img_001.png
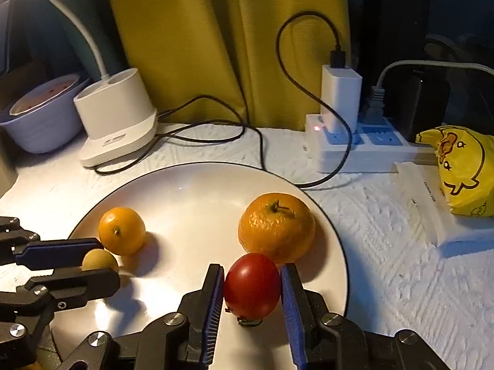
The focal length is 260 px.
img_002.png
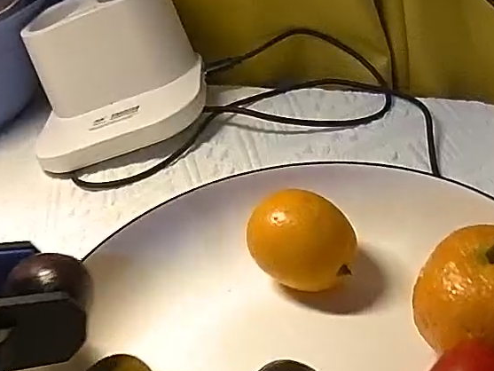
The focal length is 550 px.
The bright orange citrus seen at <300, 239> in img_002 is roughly 38 mm across.
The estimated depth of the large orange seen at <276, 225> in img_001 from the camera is 132 mm.
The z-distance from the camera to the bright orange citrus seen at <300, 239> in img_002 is 172 mm.
